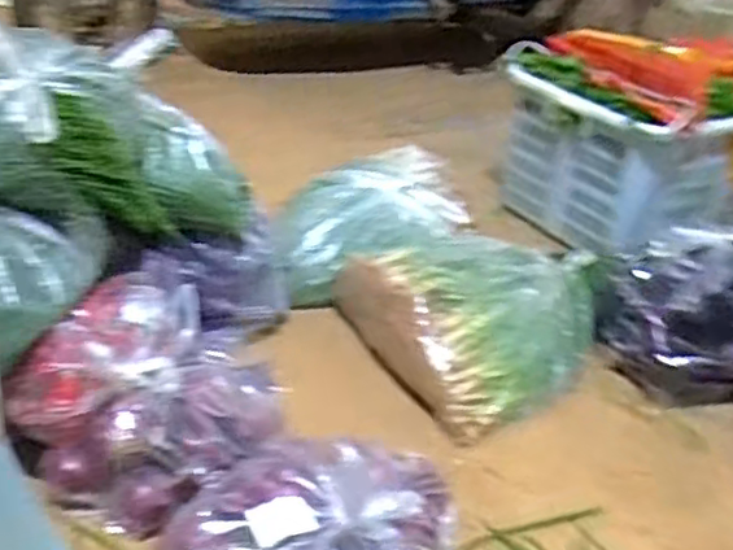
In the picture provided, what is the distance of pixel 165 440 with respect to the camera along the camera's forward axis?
1052 millimetres

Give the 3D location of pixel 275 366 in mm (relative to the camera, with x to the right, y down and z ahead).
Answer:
(-168, 169, 1504)

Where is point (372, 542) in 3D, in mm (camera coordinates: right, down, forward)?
(7, 313, 953)

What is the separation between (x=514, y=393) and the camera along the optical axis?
136.1cm

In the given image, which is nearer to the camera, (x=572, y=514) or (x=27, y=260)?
(x=27, y=260)

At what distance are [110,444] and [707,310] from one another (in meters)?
0.968

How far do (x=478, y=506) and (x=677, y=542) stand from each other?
0.934 ft

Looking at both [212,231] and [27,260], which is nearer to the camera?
[27,260]

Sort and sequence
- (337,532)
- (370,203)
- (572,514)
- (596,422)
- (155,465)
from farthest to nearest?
(370,203), (596,422), (572,514), (155,465), (337,532)

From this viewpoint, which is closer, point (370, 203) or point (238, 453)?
point (238, 453)

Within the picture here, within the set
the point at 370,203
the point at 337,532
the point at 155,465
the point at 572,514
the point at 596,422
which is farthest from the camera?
the point at 370,203

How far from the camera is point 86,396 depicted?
104.6cm

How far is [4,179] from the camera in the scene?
102.7 centimetres

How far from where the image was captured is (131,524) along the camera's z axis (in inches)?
42.27

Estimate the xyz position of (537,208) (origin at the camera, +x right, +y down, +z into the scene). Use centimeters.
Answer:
(41.4, -16.2, 200.0)

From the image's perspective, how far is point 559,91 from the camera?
183.1 centimetres

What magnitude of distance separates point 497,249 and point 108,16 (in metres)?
1.646

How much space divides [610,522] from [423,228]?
25.18 inches

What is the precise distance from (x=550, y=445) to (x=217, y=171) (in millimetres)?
700

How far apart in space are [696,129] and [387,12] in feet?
4.735

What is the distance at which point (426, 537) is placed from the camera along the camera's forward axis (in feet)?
3.424

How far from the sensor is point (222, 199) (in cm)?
133.9

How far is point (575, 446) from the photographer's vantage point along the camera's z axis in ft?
4.386
